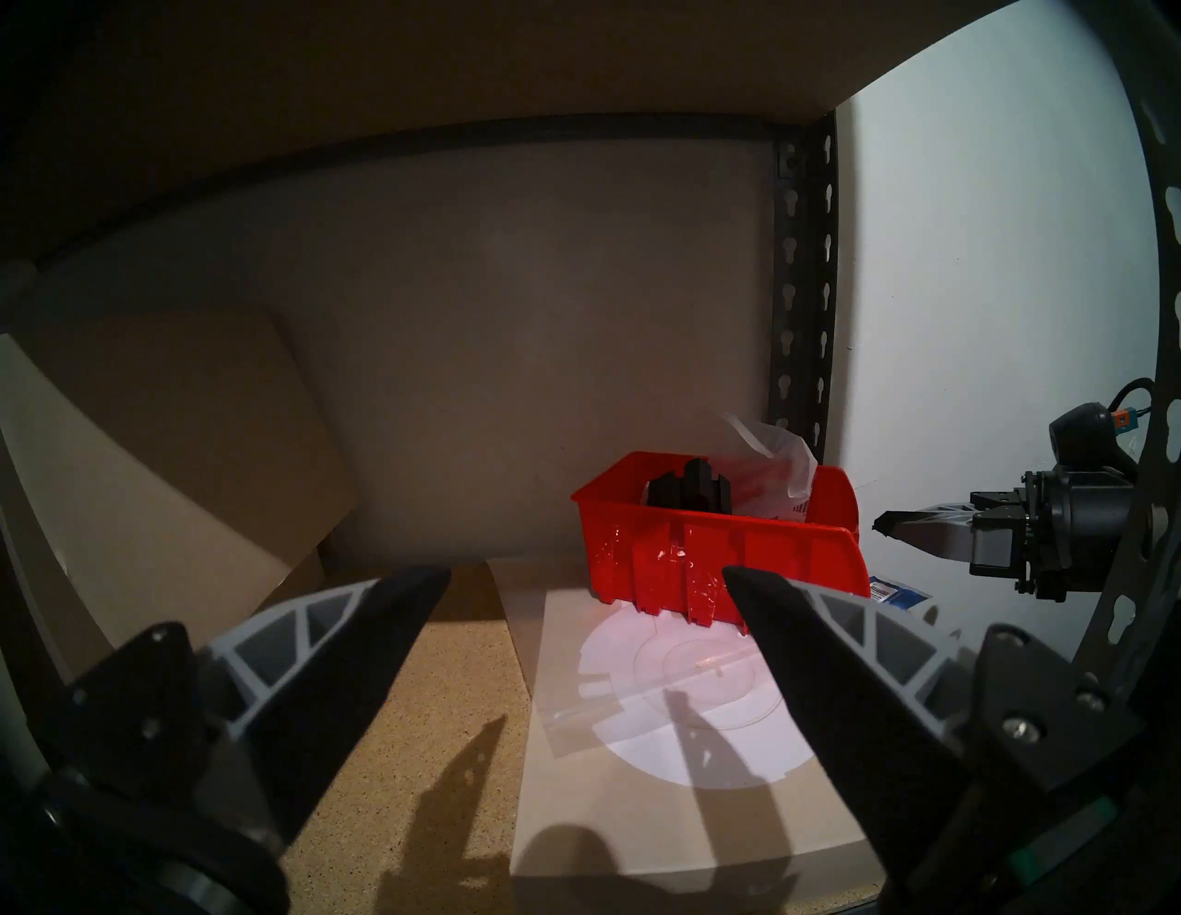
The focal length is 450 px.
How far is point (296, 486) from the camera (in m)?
0.298
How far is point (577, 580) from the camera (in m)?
0.309
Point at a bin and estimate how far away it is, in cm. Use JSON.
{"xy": [721, 549], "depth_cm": 23.0}
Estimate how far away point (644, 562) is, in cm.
25.5
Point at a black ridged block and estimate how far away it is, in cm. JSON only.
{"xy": [691, 489], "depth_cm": 23.9}
